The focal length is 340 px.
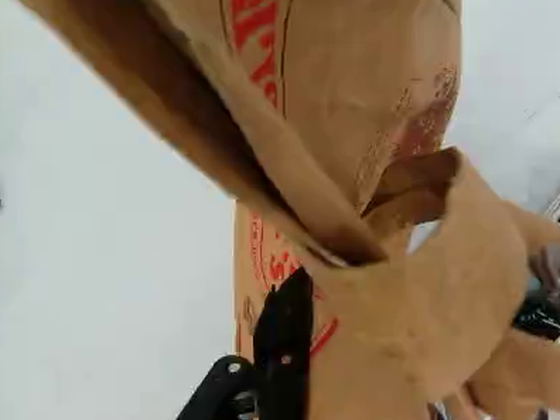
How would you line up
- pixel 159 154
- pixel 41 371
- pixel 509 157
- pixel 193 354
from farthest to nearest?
pixel 41 371 → pixel 193 354 → pixel 159 154 → pixel 509 157

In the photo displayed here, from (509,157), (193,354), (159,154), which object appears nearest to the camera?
(509,157)

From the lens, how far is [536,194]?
652 millimetres

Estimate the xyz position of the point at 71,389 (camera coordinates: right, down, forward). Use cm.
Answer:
(-71.8, 62.3, 120.0)

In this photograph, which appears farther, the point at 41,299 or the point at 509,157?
the point at 41,299

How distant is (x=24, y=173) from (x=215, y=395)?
1.166 m

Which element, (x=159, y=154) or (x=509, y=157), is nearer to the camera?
(x=509, y=157)

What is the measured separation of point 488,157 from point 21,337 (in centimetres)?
151.4

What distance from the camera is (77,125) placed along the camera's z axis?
3.091 feet

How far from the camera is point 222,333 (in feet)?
3.148

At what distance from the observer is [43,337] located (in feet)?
3.850

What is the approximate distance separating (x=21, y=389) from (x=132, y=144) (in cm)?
106.7

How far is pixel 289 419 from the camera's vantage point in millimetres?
101

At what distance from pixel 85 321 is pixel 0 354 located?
0.454 metres

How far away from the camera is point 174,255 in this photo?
947 millimetres

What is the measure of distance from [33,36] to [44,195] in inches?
16.41

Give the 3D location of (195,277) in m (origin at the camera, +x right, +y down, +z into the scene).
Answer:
(-0.229, 0.188, 0.944)

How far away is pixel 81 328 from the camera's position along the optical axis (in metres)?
1.114

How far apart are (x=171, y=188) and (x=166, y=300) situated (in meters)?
0.329

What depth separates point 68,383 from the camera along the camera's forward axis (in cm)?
119.7

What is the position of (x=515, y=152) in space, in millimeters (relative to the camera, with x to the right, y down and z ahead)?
(476, -117, 649)

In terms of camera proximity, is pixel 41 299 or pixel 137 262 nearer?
pixel 137 262

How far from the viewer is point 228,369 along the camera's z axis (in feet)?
0.402
